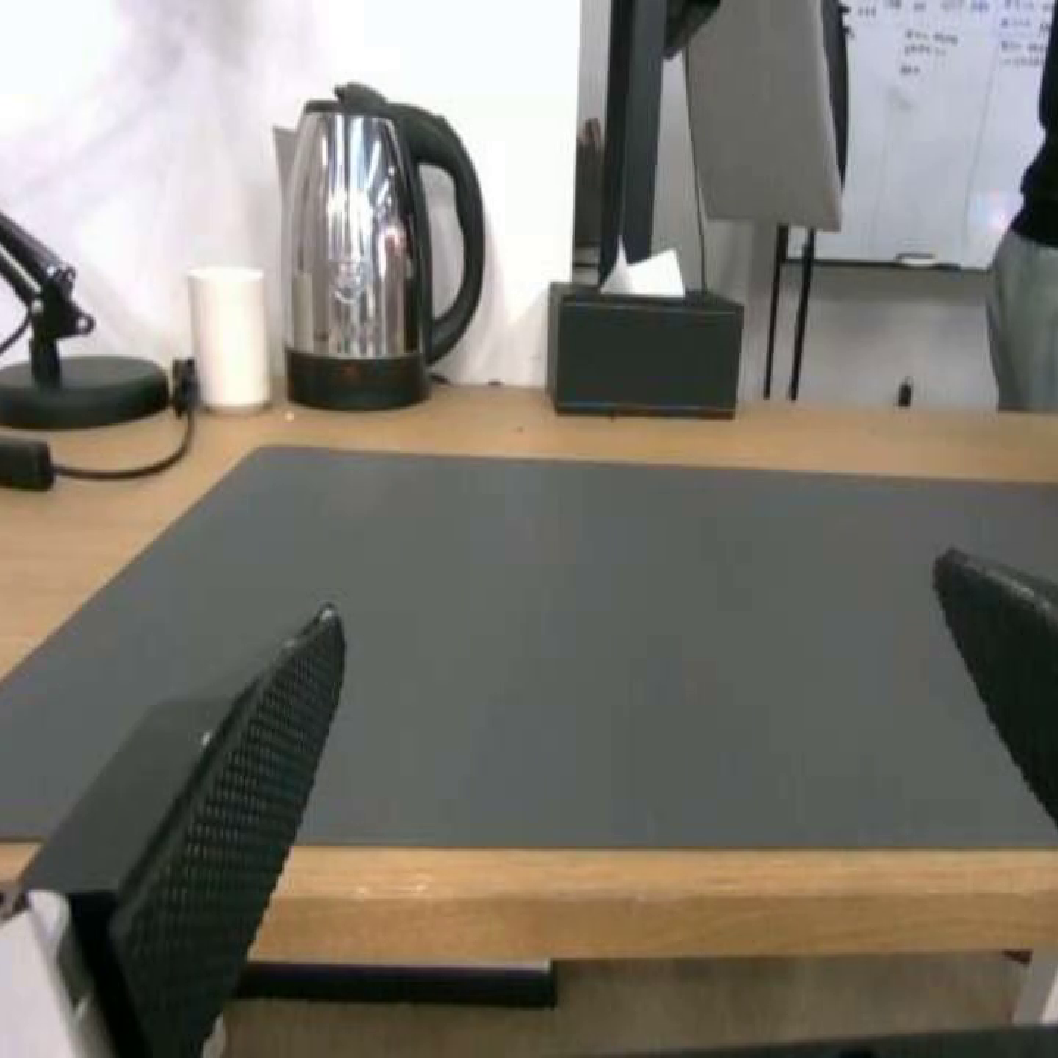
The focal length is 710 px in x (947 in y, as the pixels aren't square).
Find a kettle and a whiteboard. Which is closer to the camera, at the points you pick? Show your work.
Kettle: pixel (368, 335), depth ≈ 69.9 cm
Whiteboard: pixel (945, 71), depth ≈ 238.9 cm
Depths: 69.9 < 238.9
Answer: kettle
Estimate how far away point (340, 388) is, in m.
0.703
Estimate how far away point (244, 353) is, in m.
0.665
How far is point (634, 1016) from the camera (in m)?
1.184
